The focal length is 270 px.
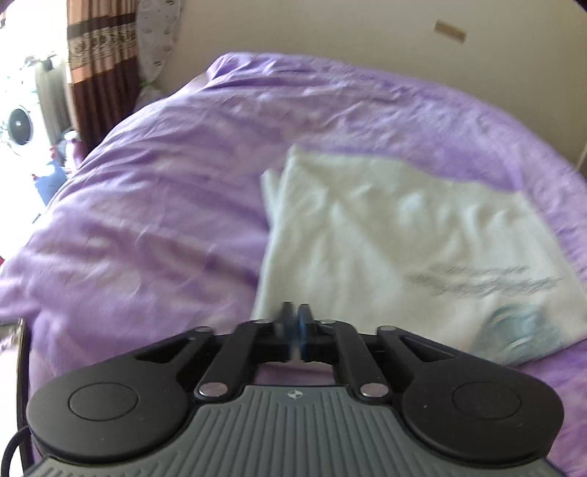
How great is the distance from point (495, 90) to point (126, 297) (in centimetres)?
240.8

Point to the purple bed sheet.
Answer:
[153, 191]

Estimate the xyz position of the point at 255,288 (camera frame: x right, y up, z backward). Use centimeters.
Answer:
(-2.8, -3.2, -19.5)

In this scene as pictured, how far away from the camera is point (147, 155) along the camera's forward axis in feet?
0.915

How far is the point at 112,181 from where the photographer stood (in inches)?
9.48

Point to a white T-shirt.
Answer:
(396,241)

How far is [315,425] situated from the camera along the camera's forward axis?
0.162ft

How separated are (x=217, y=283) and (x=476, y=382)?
0.537 ft

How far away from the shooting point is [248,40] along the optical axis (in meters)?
1.404

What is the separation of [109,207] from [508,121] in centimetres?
132.4

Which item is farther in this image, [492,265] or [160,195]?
[492,265]

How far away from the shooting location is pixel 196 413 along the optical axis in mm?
51

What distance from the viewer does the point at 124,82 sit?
1.188 meters

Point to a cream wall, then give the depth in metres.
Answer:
[330, 25], 1.325 metres

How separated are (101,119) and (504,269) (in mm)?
1676

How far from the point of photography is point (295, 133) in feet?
1.406

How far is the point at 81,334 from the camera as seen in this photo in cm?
11.3

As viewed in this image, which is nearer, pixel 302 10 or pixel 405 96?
pixel 405 96

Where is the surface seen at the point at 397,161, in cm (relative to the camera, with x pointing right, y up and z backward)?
(16.6, 13.5, -40.7)

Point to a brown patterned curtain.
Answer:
[99, 54]

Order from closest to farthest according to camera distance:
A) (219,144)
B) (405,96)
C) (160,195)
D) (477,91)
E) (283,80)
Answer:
(160,195) < (219,144) < (283,80) < (405,96) < (477,91)
